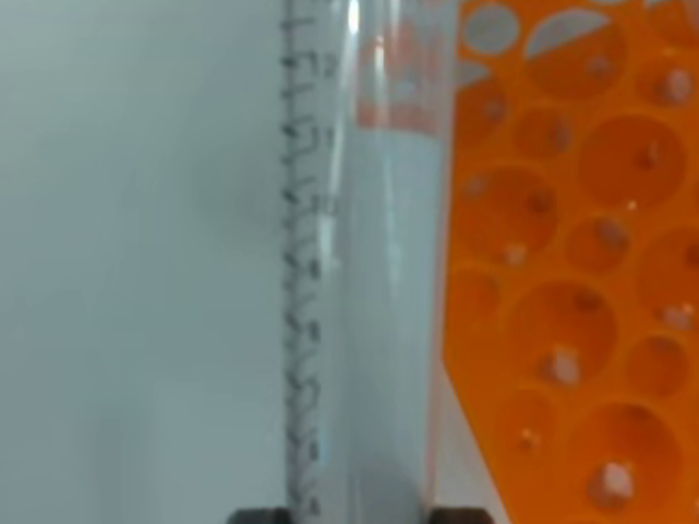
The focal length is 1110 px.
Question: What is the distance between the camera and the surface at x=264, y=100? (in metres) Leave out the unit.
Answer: 0.367

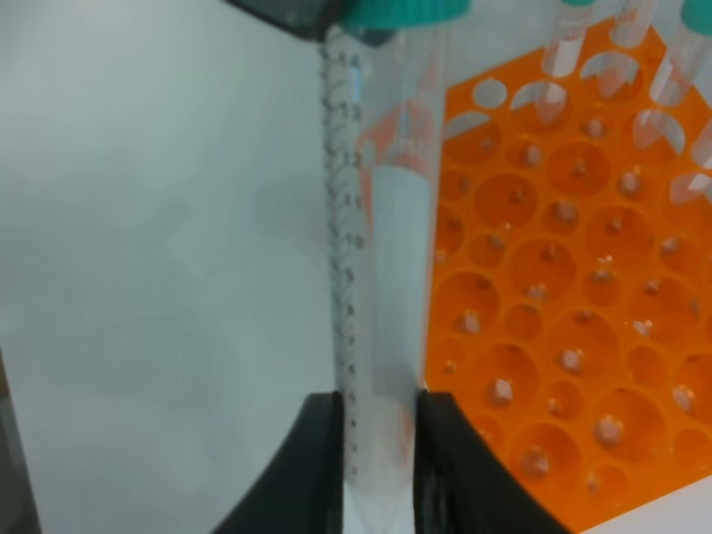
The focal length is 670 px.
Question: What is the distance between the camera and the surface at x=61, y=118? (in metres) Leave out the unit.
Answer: 0.383

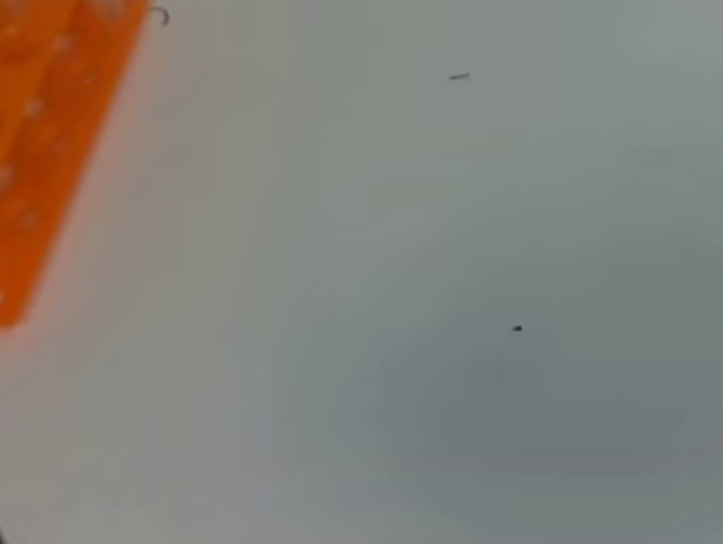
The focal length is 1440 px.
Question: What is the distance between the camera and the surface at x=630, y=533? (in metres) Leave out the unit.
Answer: 0.419

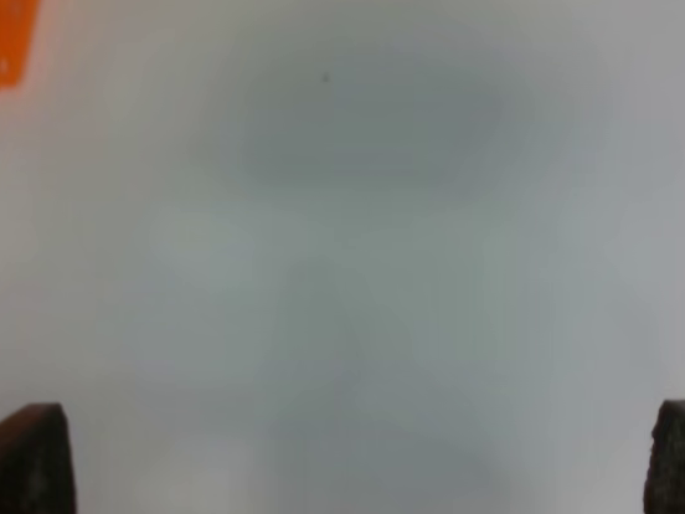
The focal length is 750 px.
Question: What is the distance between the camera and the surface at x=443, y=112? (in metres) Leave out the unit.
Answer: 0.367

